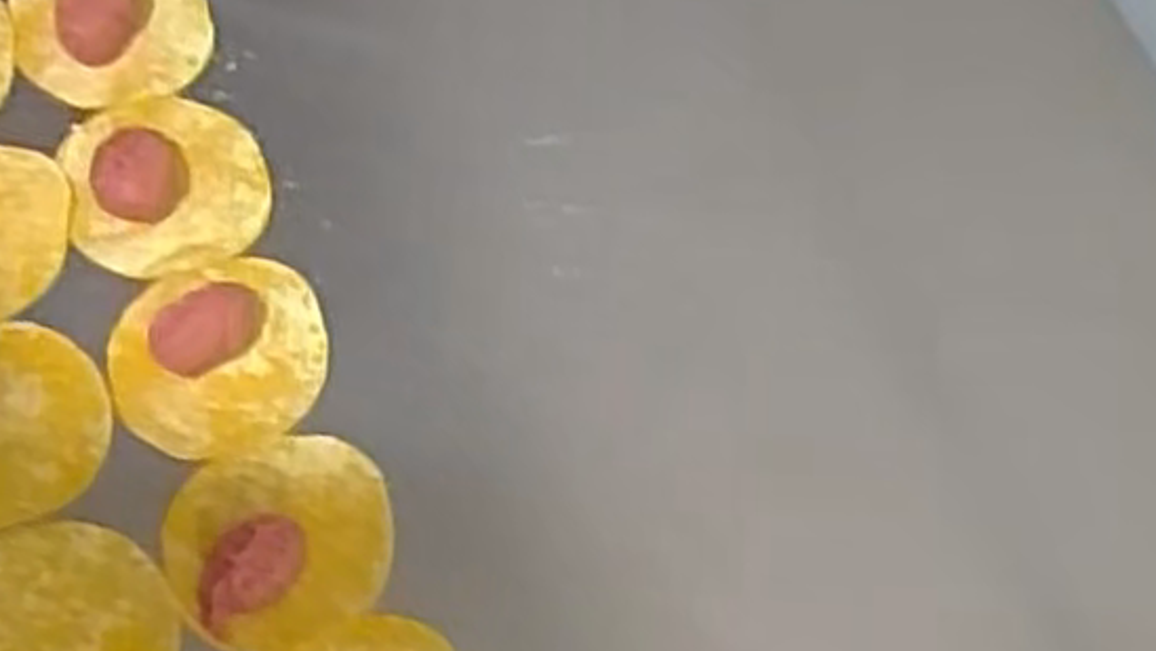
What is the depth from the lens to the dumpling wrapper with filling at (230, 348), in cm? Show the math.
Edges: (105, 360), (329, 360)
Real size parallel to the image plane ≈ 8.6 cm
Apparent size = 329 − 105 = 224 px
Focal length ≈ 1550 px
Distance = focal length × real size ÷ apparent size = 1550 × 8.6 ÷ 224 = 59.5 cm
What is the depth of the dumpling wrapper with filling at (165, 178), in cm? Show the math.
Edges: (68, 189), (273, 189)
Real size parallel to the image plane ≈ 8.2 cm
Apparent size = 273 − 68 = 205 px
Distance = focal length × real size ÷ apparent size = 1550 × 8.2 ÷ 205 = 62.0 cm
